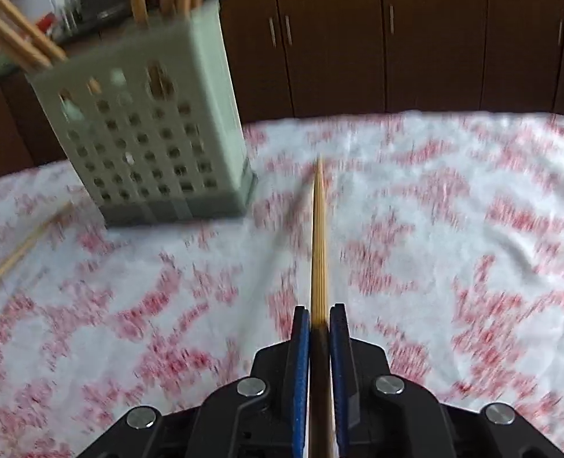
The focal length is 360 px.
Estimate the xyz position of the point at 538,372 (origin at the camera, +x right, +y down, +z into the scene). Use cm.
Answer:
(11.8, 6.9, 12.5)

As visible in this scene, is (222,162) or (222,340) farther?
(222,162)

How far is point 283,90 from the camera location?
51.85 inches

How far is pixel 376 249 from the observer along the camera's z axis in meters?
0.207

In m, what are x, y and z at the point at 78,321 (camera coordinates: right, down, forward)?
(-0.134, 0.060, 0.201)

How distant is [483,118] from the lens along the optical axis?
0.307 m

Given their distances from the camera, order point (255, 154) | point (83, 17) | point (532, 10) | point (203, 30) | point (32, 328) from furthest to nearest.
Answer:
point (83, 17)
point (532, 10)
point (255, 154)
point (32, 328)
point (203, 30)

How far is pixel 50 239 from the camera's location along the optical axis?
0.901ft

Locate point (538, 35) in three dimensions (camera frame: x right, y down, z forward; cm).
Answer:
(97.8, -76.7, 97.1)

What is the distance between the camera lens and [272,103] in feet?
4.452

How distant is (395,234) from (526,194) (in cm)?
11.2

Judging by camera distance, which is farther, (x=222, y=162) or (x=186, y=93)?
(x=222, y=162)

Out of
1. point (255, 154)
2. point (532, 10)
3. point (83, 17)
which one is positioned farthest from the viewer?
point (83, 17)

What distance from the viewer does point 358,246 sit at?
211 millimetres

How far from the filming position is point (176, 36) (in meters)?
0.160

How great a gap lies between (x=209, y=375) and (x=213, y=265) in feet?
0.247

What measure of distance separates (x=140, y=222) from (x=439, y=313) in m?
0.217

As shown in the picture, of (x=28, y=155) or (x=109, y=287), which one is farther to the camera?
(x=28, y=155)

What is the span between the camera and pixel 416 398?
0.213ft

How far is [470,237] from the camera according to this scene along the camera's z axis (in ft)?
0.652

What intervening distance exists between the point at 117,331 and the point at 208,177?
0.113 meters

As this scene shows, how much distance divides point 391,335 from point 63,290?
22.2cm

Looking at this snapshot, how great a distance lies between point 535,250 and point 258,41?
1254mm
